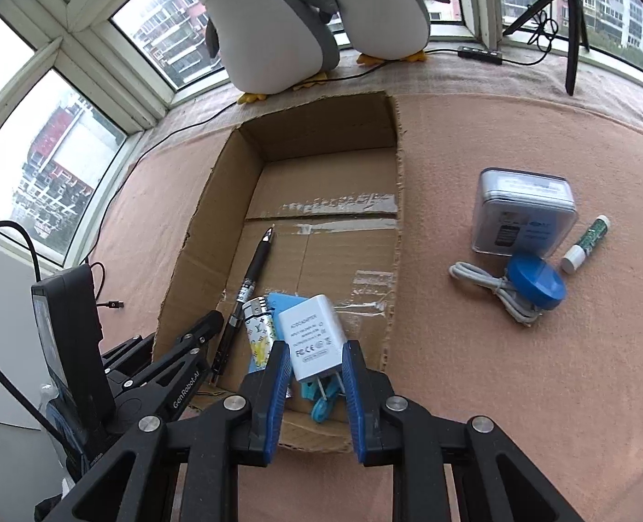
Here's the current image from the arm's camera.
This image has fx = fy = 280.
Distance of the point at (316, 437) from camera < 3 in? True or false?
false
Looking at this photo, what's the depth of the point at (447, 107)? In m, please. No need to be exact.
0.27 m or so.
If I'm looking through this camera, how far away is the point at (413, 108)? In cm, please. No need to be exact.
Maybe 28 cm.
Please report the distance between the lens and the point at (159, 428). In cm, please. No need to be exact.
It's about 6 cm away.
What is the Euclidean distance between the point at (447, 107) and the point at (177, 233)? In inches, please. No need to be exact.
Roughly 14 in in a straight line.
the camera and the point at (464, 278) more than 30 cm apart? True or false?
false
